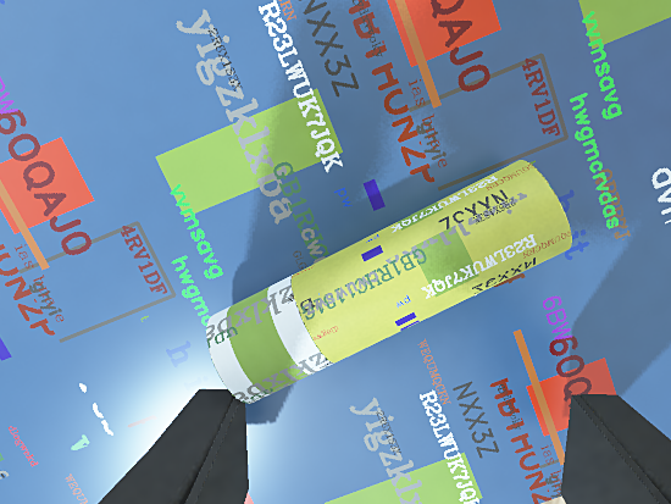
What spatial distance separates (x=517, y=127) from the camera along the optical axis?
9.2 centimetres

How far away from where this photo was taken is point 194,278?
3.98 inches

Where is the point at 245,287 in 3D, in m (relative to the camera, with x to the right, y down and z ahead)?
(-0.018, 0.007, 0.101)

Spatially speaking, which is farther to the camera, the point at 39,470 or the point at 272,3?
the point at 39,470

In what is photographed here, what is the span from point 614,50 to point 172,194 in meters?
0.089

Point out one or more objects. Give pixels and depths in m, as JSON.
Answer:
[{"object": "book", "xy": [305, 144], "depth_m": 0.094}, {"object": "battery", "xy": [388, 282], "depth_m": 0.082}]

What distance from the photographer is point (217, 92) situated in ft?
0.301

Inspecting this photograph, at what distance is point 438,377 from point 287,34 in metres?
0.076

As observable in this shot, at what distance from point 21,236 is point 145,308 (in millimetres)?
28

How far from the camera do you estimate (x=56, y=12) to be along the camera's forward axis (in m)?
0.089

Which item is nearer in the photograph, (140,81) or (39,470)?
(140,81)

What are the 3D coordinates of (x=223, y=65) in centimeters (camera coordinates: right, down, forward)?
(-2.1, -3.5, 9.1)

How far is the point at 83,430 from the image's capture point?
0.110 meters

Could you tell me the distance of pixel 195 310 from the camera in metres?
0.103

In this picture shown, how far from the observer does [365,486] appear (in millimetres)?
112

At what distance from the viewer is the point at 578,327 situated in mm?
102

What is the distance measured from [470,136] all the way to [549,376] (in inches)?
2.16
